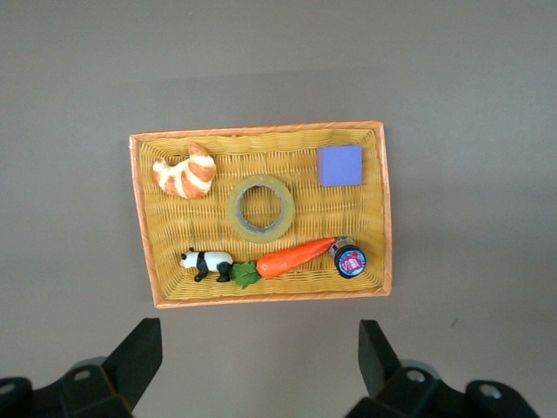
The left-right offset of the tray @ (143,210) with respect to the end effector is 0.211 m left.
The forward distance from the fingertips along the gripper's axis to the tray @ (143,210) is 0.377 m.
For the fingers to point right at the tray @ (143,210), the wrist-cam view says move up.
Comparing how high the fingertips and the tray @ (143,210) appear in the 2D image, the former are lower.
